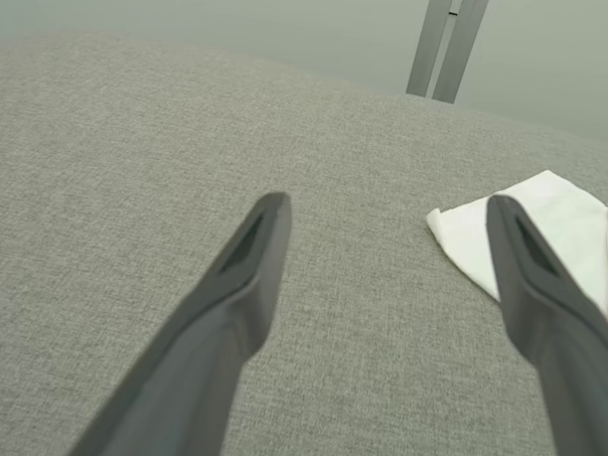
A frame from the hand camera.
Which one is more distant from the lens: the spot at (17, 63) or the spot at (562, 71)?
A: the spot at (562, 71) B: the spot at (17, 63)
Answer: A
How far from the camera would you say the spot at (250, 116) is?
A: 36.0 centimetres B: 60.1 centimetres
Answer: A
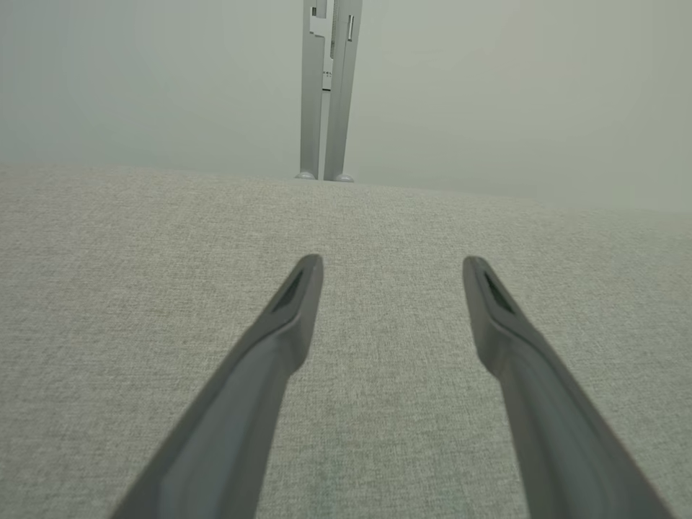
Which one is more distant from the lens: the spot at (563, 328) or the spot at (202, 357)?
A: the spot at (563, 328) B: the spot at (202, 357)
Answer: A
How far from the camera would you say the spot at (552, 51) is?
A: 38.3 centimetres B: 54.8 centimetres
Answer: B
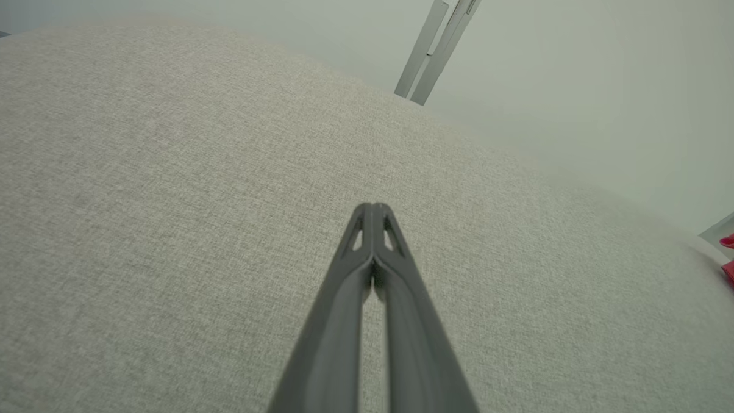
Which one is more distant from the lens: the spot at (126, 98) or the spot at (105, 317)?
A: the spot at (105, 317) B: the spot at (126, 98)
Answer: B
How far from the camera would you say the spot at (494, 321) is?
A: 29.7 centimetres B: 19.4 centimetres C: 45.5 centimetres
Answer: B
